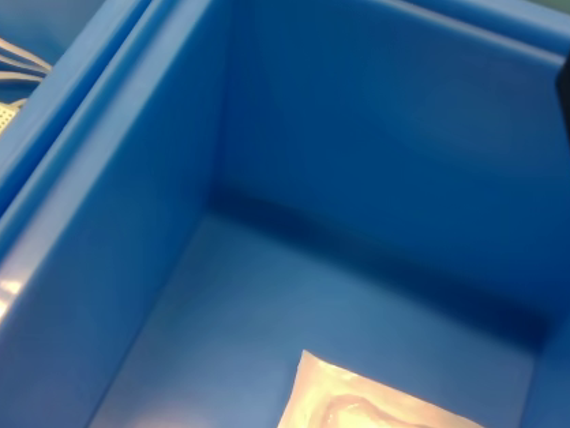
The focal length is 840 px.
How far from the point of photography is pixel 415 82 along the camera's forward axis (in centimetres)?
23.1

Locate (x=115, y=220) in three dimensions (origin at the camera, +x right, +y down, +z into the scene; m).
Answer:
(-0.042, 0.002, 0.205)

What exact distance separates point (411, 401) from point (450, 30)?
12.7 centimetres

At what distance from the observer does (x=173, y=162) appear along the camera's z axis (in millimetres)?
240

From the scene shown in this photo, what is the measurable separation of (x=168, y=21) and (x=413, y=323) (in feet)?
0.487

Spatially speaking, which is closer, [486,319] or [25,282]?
[25,282]

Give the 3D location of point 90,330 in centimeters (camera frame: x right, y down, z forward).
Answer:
(-5.2, 3.1, 22.5)

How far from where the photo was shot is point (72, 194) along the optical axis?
17.6cm

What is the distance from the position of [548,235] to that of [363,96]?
71mm

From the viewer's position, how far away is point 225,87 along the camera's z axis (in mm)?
264

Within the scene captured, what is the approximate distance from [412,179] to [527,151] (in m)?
0.040

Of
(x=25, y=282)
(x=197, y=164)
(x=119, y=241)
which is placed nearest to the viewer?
(x=25, y=282)

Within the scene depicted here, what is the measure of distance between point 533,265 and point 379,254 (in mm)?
56

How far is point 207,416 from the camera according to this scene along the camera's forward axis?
275 mm

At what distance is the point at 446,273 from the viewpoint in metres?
0.300

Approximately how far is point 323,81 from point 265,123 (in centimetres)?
3.3

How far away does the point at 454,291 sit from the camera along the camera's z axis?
0.998 ft

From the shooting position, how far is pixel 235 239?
311 millimetres

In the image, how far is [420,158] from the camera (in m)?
0.255

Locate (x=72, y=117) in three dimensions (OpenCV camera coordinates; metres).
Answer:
(-0.046, -0.021, 0.182)

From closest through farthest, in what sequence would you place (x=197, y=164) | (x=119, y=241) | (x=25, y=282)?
(x=25, y=282)
(x=119, y=241)
(x=197, y=164)

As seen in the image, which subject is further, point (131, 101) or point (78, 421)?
point (78, 421)

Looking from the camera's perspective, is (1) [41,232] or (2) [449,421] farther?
(2) [449,421]
